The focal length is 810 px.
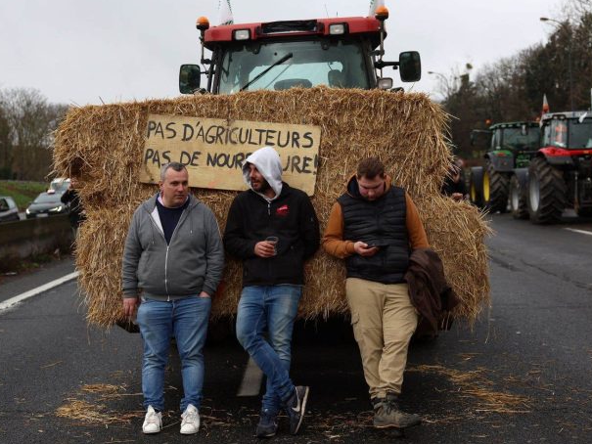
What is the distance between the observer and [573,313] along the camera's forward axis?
8.50 metres

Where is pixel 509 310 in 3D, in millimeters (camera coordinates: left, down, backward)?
(-2309, 959, -8882)

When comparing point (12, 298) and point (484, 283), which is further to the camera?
point (12, 298)

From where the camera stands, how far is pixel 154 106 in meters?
5.62

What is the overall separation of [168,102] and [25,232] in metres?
10.6

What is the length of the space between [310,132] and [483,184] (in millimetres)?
22084

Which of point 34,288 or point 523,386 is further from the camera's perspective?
point 34,288

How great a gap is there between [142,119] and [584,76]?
185 ft

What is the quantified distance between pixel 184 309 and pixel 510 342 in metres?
3.39

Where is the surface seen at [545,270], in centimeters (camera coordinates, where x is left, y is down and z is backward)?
(-367, 71, -1209)

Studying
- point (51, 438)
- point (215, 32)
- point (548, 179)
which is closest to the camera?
point (51, 438)

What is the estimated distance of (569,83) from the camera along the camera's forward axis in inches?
2506

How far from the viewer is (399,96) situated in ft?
18.0

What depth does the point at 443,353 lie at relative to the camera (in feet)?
22.7

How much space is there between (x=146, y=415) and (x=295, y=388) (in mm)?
919

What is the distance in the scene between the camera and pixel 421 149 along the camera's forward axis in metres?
5.46

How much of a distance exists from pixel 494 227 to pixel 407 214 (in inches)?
633

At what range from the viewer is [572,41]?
59708 mm

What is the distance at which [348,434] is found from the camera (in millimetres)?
4737

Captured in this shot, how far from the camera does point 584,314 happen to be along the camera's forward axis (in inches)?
331

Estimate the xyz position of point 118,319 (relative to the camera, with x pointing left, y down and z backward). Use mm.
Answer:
(1189, 654, -5433)

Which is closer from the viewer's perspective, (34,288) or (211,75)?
(211,75)

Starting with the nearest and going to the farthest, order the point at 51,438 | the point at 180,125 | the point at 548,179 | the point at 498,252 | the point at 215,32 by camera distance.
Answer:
1. the point at 51,438
2. the point at 180,125
3. the point at 215,32
4. the point at 498,252
5. the point at 548,179
